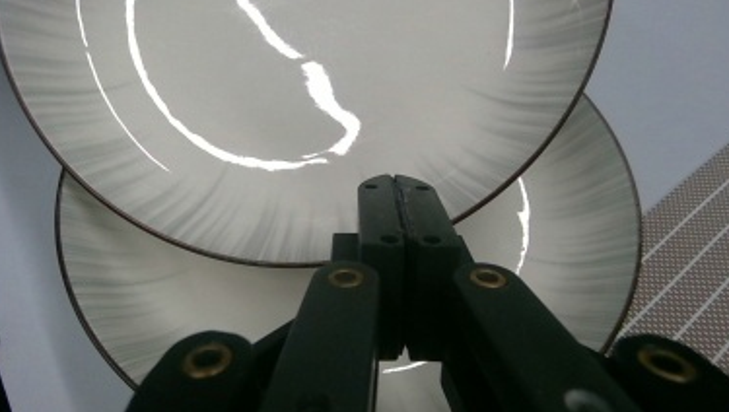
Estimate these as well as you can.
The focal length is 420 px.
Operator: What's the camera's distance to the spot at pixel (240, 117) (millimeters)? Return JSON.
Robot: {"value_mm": 161}
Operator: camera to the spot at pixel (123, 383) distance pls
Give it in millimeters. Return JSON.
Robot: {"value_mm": 125}
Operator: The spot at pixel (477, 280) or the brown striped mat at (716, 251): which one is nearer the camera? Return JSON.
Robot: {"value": "spot at pixel (477, 280)"}
